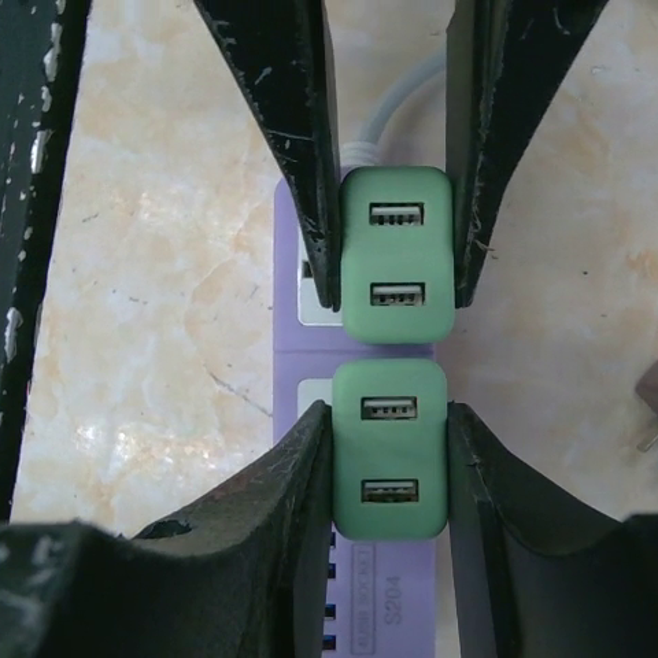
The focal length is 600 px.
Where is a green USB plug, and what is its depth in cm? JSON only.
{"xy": [390, 396], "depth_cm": 13.0}
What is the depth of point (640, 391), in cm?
21.0
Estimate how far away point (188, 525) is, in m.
0.07
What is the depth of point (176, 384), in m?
0.21
